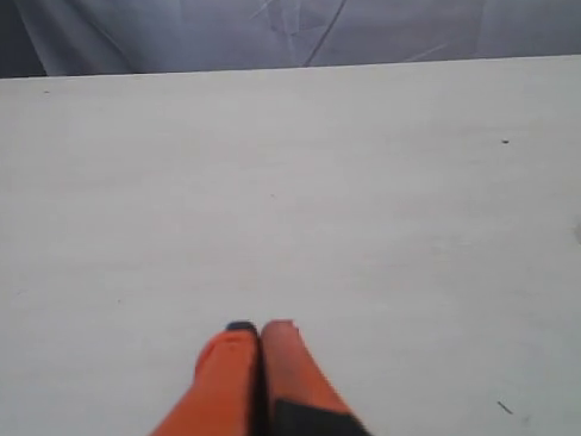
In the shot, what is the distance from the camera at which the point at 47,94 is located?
0.615m

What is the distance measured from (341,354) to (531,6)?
0.644 meters

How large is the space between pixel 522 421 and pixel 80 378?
23.3 cm

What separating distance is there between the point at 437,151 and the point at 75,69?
66.5cm

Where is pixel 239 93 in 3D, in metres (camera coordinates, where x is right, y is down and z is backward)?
(-0.055, -0.134, -0.626)

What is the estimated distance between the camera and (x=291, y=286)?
0.382 m

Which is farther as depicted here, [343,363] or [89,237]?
[89,237]

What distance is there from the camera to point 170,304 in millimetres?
366

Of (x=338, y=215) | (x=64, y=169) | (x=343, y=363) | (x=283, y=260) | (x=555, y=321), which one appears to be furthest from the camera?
(x=64, y=169)

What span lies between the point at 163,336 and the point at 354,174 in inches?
8.84

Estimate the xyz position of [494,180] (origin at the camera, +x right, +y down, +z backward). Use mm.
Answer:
(166, -31, -490)

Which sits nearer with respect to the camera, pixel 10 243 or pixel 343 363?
pixel 343 363

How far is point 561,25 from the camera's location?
81.1cm

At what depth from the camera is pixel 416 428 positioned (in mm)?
301

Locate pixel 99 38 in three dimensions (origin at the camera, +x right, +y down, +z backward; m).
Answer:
(-0.290, -0.272, -0.872)

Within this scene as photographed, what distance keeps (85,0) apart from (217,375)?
85.3 centimetres

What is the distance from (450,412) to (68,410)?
0.197 metres

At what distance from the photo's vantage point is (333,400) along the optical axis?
0.088 m

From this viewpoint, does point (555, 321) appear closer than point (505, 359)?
No

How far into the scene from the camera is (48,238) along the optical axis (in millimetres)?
416

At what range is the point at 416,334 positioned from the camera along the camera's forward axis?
1.155 ft

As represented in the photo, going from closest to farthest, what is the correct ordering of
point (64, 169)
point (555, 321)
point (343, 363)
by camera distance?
point (343, 363) < point (555, 321) < point (64, 169)

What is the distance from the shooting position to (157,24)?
2.633ft
